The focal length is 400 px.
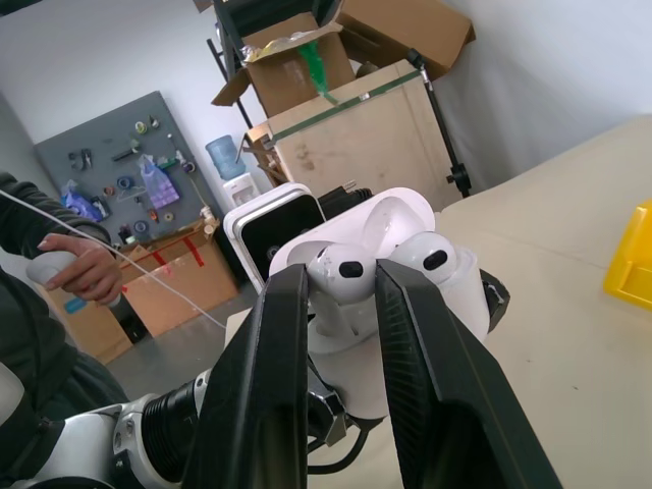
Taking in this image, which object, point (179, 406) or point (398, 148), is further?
point (398, 148)

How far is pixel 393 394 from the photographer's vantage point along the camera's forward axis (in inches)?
2.97

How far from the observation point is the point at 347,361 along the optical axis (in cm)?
11.0

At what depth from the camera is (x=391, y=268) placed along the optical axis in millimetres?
87

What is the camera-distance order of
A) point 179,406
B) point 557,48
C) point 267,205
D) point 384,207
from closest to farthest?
point 384,207, point 267,205, point 179,406, point 557,48

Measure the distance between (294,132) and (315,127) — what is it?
49 mm

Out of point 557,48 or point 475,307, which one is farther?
point 557,48

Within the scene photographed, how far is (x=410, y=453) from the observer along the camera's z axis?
67mm

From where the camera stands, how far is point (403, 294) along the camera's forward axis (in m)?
0.076

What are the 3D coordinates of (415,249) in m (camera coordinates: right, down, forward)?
(0.025, 0.001, 0.105)

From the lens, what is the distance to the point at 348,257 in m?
0.097

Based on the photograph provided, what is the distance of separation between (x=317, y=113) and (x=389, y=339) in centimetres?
91.5

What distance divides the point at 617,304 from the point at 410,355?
33.7cm

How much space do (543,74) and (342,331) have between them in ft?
3.146

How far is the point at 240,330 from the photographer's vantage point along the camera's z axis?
0.072 meters

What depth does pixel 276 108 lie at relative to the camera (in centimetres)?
97.0

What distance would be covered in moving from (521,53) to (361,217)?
3.139 ft

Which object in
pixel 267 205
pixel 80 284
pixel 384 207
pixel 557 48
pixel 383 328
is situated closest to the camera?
pixel 383 328

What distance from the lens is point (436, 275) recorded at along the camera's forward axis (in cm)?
10.1

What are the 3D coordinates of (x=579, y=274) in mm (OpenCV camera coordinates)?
(242, 28, 372)

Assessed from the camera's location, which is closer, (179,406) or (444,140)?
(179,406)

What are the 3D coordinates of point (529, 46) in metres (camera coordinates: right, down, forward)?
(0.445, -0.423, 0.848)

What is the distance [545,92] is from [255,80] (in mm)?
653
